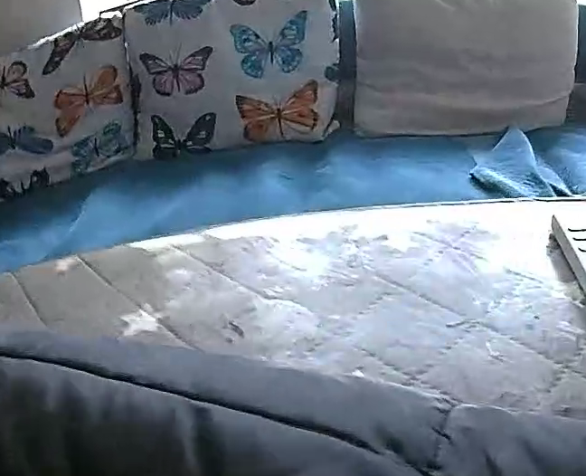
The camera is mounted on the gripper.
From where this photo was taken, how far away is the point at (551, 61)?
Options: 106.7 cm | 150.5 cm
150.5 cm
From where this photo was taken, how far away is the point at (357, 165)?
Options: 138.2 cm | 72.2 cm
138.2 cm
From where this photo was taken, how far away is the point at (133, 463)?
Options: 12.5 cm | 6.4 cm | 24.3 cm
12.5 cm
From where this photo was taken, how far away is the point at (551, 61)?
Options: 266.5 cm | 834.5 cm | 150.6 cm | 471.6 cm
150.6 cm
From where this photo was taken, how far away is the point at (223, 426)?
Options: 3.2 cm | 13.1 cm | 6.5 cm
13.1 cm
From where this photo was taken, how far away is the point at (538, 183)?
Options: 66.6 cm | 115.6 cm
115.6 cm
